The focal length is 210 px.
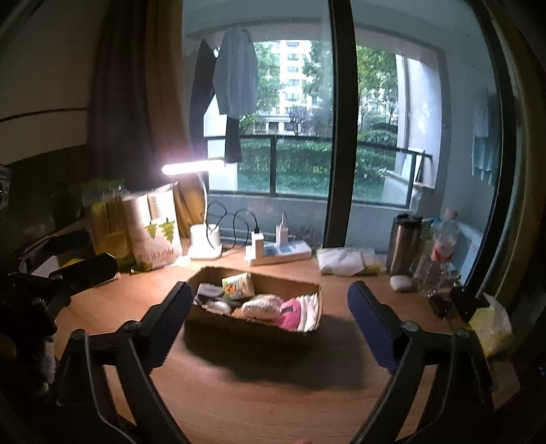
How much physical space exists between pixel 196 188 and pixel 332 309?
1.665 feet

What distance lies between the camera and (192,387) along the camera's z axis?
239mm

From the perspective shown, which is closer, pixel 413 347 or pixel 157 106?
pixel 413 347

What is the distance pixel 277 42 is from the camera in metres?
0.54

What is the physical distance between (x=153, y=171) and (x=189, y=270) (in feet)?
1.06

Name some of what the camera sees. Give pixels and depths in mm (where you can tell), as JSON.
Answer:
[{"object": "paper cup bag", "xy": [155, 229], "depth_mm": 496}, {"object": "folded cloth", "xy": [345, 261], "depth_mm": 542}, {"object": "bright lamp", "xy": [204, 239], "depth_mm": 616}, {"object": "metal cup", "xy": [404, 244], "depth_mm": 474}, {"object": "water bottle", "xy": [440, 252]}, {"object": "white power strip", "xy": [280, 251], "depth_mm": 614}]

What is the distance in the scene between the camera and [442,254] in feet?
1.18

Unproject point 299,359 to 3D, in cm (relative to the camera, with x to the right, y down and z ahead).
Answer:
(5.2, 23.3, 30.5)

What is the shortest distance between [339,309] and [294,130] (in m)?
0.56

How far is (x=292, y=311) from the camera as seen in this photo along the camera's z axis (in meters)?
0.35

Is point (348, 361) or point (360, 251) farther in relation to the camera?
point (360, 251)

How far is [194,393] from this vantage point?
229mm

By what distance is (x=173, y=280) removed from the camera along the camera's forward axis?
494 millimetres

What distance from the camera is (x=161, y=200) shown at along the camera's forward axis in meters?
0.50

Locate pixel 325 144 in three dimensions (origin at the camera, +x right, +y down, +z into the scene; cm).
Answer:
(18.9, -26.7, 66.3)

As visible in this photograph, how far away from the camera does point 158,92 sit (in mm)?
464

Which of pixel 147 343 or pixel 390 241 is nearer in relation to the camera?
pixel 147 343

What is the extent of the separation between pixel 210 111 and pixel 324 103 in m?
0.40
